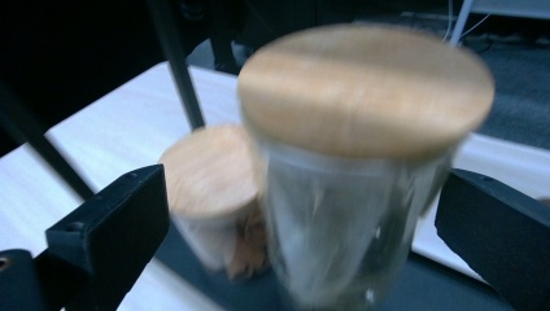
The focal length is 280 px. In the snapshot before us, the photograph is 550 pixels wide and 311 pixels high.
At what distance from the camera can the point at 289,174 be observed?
0.076 m

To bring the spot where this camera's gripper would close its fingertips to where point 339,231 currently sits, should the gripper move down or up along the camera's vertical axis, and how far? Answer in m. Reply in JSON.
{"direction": "down", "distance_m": 0.017}

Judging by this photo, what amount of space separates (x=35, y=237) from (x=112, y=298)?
26.8cm

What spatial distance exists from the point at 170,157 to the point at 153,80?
34.0 centimetres

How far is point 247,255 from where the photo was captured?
17.5cm

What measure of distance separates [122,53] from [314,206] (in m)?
1.392

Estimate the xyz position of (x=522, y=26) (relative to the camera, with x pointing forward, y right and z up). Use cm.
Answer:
(157.3, 138.7, 72.3)

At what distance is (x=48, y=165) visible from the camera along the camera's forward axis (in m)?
0.148

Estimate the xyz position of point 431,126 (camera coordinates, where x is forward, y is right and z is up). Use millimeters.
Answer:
(60, 34, 6)

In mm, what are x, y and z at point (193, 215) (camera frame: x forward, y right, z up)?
(129, -37, -28)

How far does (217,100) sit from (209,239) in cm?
27.1

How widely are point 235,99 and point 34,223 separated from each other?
10.09 inches

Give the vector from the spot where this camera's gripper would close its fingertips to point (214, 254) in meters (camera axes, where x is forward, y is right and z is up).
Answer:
(0.059, -0.045, -0.054)

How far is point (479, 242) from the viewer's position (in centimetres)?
7.5

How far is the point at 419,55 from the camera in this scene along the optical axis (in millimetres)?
82

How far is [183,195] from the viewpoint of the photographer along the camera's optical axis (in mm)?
137

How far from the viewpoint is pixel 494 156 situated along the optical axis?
0.273 m

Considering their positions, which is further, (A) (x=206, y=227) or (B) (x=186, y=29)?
(B) (x=186, y=29)

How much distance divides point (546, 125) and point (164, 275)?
153.6cm

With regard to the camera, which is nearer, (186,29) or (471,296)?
(471,296)

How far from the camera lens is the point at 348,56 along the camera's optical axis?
3.40 inches

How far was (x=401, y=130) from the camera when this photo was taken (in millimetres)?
60

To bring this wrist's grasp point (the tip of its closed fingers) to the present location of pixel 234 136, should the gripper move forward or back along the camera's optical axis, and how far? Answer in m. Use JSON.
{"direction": "forward", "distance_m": 0.053}

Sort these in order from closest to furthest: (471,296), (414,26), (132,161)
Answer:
(471,296), (132,161), (414,26)

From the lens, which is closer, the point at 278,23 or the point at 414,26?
the point at 278,23

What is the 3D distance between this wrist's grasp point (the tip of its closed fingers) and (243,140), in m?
0.058

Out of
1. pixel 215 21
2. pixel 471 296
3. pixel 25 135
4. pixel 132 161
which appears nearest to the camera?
pixel 25 135
